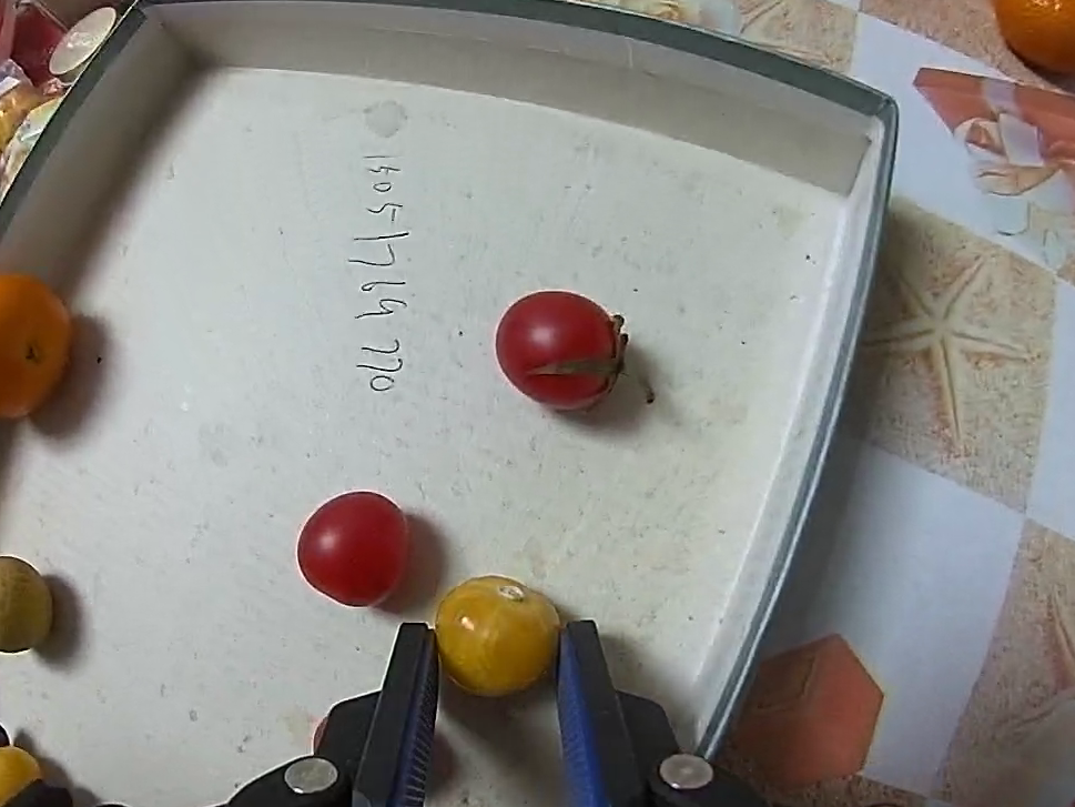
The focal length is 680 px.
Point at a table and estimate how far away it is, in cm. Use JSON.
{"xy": [1007, 426], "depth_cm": 12.0}
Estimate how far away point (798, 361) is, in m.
0.129
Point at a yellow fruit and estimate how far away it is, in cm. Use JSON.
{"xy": [497, 634], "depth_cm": 11.4}
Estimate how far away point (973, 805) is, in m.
0.108
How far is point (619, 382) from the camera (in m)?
0.136
